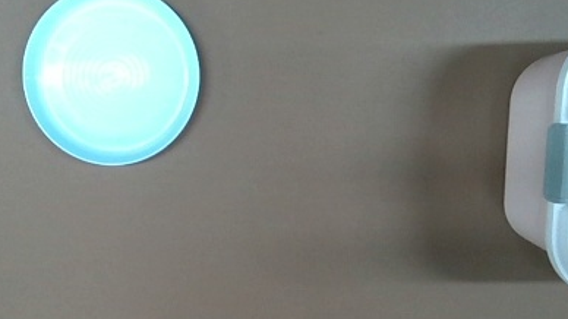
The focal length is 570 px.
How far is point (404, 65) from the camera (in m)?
0.596
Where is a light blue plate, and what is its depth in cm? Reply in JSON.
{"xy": [109, 59], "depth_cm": 59.7}
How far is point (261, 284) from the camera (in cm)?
63.9
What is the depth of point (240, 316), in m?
0.646
